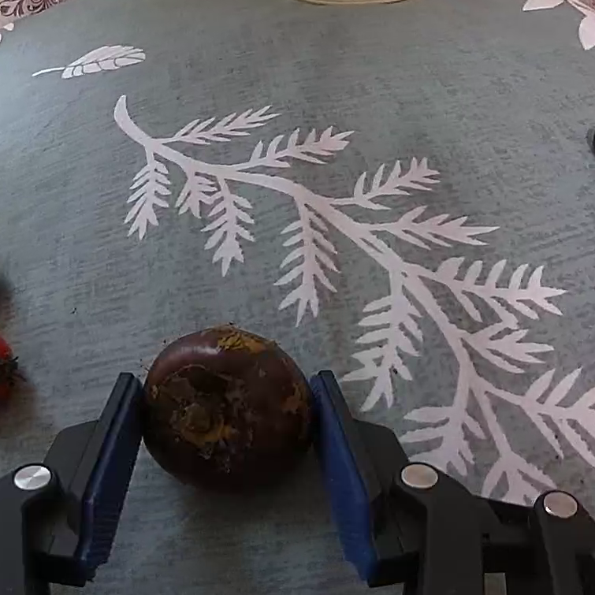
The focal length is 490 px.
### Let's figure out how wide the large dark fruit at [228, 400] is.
My estimate is 3.9cm.

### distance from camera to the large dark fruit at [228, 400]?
Estimated at 10.7cm.

